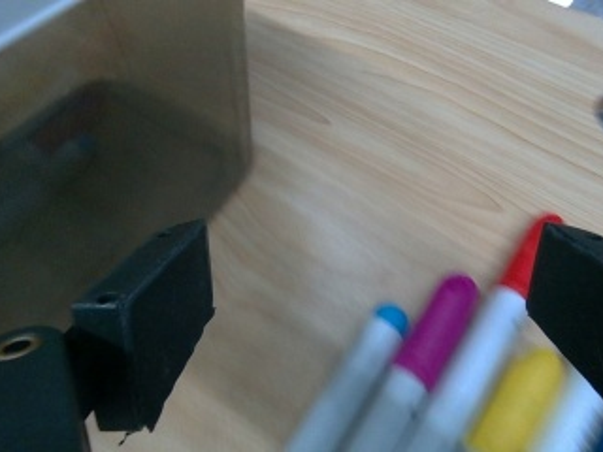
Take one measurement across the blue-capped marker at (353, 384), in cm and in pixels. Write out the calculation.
Actual size ~ 1.3 cm
Edges: (335, 373), (368, 394)
Size in pixels = sqrt((368 - 335)**2 + (394 - 373)**2) = 39 px
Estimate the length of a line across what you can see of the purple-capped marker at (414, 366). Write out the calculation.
Actual size ~ 1.6 cm
Edges: (395, 356), (436, 379)
Size in pixels = sqrt((436 - 395)**2 + (379 - 356)**2) = 47 px
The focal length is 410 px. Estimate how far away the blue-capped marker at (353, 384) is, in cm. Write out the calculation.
Distance from the camera = focal length * actual size / size in pixels = 410 * 1.3 / 39 = 13.7 cm
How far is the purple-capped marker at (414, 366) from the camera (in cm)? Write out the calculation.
Distance from the camera = focal length * actual size / size in pixels = 410 * 1.6 / 47 = 14.0 cm
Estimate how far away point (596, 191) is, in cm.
20.1
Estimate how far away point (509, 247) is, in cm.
18.4
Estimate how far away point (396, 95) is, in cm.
23.5
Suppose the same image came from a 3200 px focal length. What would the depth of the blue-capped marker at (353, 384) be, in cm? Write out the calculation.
Distance from the camera = focal length * actual size / size in pixels = 3200 * 1.3 / 39 = 106.7 cm
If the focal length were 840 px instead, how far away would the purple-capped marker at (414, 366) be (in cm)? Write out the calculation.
Distance from the camera = focal length * actual size / size in pixels = 840 * 1.6 / 47 = 28.6 cm
